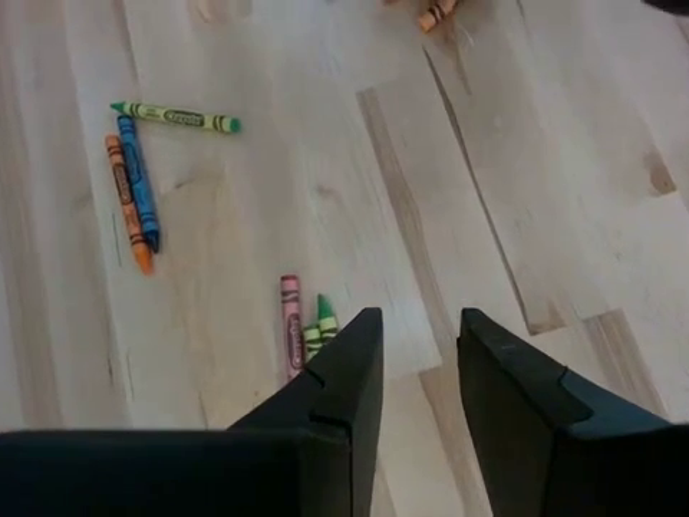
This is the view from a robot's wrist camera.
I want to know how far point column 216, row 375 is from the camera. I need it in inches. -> approx. 10.2 in
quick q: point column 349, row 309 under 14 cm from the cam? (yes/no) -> no
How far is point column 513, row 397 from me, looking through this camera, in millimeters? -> approx. 71 mm
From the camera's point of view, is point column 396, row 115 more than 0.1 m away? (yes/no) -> yes
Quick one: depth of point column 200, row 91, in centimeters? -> approx. 29.4 cm
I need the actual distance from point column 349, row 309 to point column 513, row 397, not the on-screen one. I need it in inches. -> approx. 6.8 in
